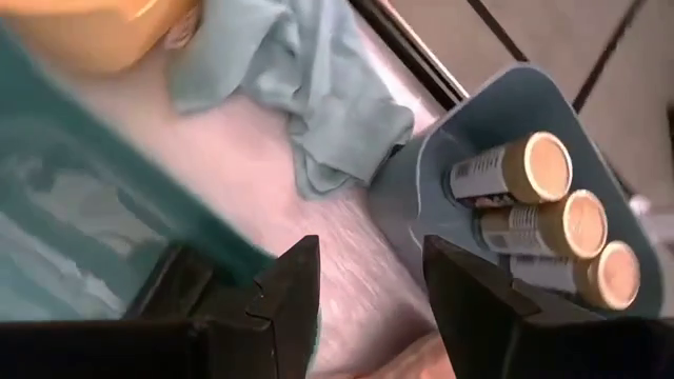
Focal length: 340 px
Input: Quick sanity check: is the light blue cloth seen at (272,47) closer than 6 inches to the end effector tips?
Output: No
